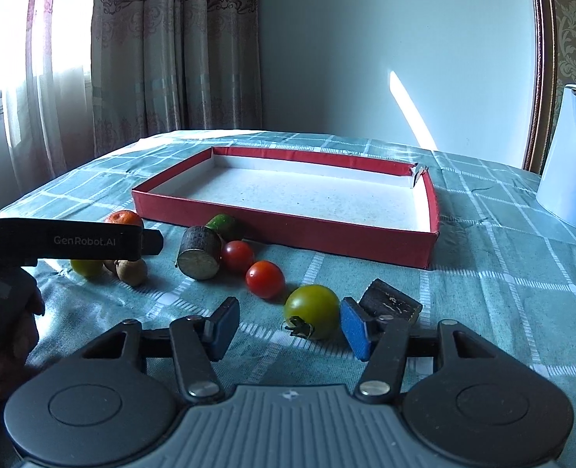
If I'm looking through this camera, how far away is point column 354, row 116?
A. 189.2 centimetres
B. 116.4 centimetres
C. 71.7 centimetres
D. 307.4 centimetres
B
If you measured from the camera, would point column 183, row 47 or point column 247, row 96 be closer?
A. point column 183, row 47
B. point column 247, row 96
A
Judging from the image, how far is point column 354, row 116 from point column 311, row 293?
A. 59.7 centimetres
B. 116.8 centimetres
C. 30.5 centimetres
B
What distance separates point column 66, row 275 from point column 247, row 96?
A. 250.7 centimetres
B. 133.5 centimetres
B
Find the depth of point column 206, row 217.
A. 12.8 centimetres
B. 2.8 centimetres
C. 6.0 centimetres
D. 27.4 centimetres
D
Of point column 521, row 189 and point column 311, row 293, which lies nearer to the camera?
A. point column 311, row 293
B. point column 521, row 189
A
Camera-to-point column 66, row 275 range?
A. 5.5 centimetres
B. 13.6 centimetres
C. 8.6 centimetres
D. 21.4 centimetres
D
